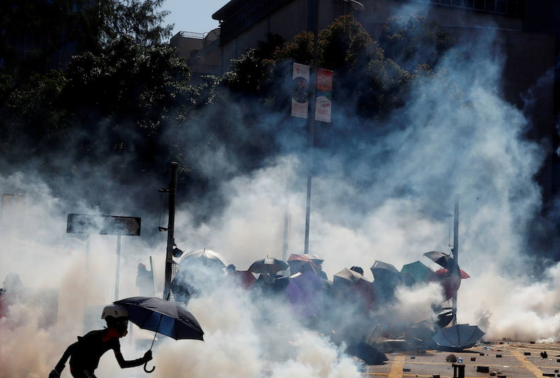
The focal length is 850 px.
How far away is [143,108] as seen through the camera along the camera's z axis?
35677mm

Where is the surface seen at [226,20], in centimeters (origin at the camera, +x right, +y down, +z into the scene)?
(-392, -1228, 6209)

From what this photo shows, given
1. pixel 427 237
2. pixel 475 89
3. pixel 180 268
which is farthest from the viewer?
pixel 475 89

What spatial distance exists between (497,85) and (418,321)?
85.5 feet

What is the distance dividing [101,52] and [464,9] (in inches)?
830

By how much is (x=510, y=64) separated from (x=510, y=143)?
6.44m

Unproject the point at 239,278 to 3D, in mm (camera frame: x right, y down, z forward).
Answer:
(-797, 1792, 16984)

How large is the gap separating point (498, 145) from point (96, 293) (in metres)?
26.5

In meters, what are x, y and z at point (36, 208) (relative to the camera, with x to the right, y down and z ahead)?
(-6.32, 0.50, 22.38)

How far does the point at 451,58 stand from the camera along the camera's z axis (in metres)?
37.5

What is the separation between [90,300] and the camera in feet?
49.0

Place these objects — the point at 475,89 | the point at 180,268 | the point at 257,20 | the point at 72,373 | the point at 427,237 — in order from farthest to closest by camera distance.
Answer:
1. the point at 257,20
2. the point at 475,89
3. the point at 427,237
4. the point at 180,268
5. the point at 72,373

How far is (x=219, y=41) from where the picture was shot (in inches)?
2478

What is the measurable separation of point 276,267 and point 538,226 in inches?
1044

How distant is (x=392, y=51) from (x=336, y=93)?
4.83 metres

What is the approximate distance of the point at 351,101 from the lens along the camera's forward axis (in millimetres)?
33260

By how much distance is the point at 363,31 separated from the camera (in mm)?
34307

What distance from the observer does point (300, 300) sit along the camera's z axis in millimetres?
17251

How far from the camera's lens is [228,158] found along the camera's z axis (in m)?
34.2

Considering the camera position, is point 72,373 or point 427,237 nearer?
point 72,373

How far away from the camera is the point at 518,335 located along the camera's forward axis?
22414 millimetres

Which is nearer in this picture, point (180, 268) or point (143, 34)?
point (180, 268)

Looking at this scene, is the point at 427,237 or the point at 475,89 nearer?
the point at 427,237
